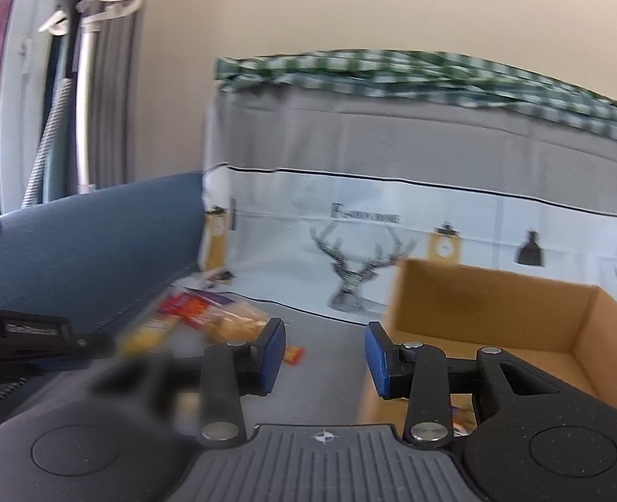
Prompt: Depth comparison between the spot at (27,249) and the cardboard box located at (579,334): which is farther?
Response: the cardboard box located at (579,334)

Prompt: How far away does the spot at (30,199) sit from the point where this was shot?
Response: approx. 62.7cm

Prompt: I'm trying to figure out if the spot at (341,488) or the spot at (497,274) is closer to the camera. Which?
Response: the spot at (341,488)

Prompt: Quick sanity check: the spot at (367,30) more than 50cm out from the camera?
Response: yes

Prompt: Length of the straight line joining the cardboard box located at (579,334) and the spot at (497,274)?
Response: approx. 16.8cm

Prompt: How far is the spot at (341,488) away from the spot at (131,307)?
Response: approx. 48.0cm

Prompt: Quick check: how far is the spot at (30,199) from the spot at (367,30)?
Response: approx. 91.4cm

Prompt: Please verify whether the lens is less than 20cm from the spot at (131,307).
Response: no

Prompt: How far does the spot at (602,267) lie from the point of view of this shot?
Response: approx. 51.2cm

